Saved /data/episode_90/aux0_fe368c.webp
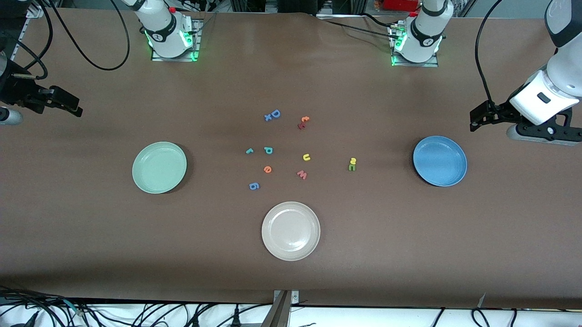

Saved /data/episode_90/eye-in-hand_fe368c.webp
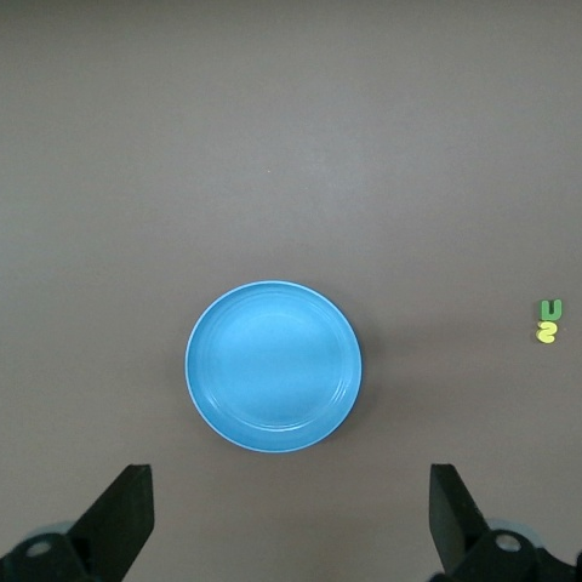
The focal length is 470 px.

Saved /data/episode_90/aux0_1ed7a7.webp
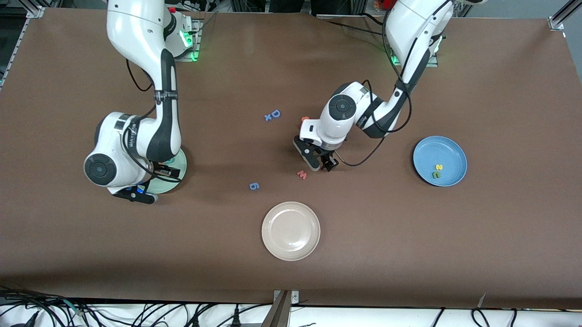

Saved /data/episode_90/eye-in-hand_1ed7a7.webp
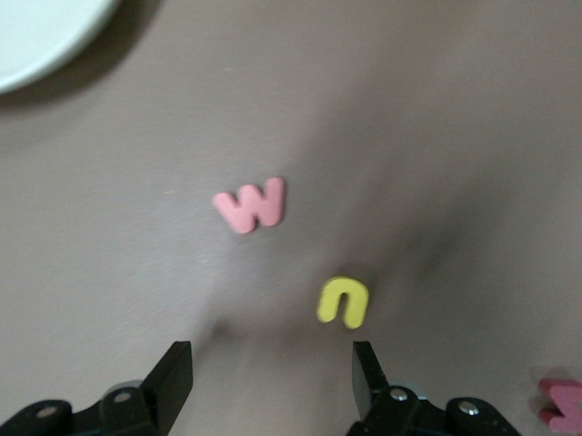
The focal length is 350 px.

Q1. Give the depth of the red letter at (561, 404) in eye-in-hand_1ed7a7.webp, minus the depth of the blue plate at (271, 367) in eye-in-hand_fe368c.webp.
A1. -36.2cm

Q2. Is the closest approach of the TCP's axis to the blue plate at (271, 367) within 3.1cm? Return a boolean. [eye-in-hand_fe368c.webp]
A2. false

